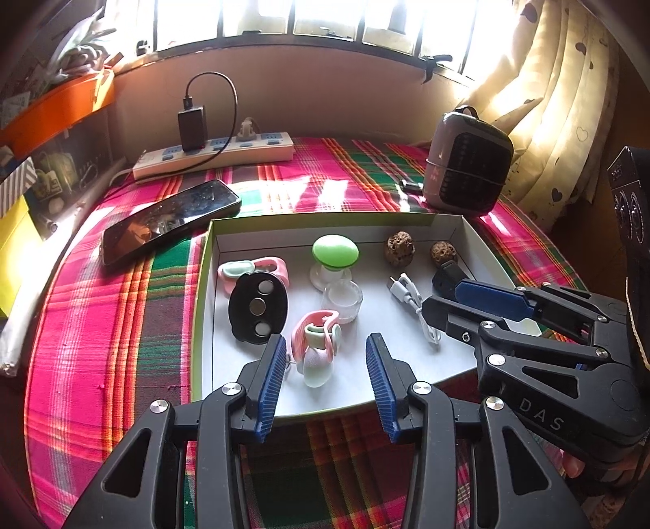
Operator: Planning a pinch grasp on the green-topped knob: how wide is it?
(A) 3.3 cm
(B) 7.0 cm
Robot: (A)
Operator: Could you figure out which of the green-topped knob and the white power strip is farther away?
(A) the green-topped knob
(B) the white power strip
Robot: (B)
